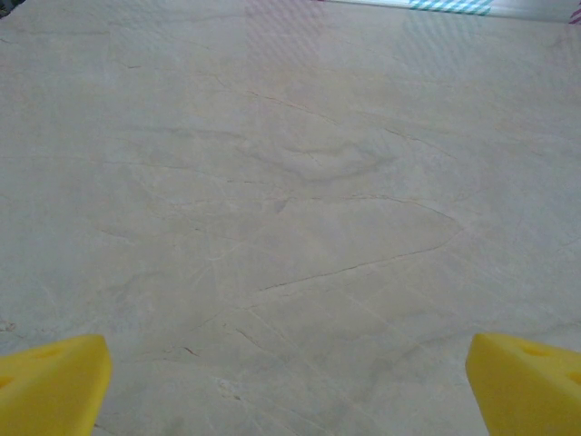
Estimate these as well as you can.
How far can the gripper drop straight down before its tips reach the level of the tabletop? 5.9 cm
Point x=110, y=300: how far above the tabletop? 0.0 cm
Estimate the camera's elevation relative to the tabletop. 15.4 cm
